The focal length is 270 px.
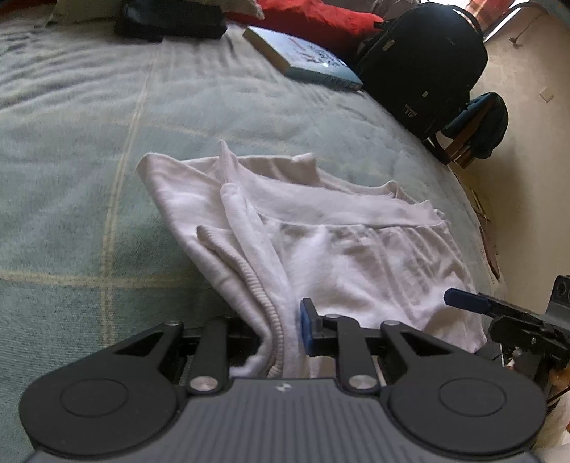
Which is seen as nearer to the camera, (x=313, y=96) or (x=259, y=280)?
(x=259, y=280)

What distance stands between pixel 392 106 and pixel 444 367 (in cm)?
76.3

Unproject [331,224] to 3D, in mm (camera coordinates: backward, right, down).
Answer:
(-249, 43, -7)

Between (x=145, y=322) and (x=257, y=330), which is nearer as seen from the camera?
(x=257, y=330)

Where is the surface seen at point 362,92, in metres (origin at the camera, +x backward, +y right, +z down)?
(-0.639, 0.209, -0.376)

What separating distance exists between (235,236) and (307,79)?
1.470 ft

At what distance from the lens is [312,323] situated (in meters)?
0.104

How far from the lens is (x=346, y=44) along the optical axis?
0.674m

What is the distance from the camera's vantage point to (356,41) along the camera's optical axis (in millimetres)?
675

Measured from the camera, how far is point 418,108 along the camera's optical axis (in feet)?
2.129

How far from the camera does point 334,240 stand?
0.789 feet

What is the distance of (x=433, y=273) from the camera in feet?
1.030

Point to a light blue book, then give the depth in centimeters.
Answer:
(304, 57), 48.5 centimeters

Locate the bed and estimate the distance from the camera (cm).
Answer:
[87, 159], 16.4 cm

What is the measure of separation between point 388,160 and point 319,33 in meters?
0.494

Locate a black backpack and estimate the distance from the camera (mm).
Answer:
(423, 64), 576 mm

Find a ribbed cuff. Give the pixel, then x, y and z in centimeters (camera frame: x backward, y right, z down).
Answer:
(250,282), at (-12.5, -1.6, 2.4)

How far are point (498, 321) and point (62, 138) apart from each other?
0.448 metres

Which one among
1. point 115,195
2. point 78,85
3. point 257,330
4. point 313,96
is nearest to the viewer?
point 257,330

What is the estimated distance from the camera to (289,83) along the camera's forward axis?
0.419 metres

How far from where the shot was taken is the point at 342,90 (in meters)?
0.540
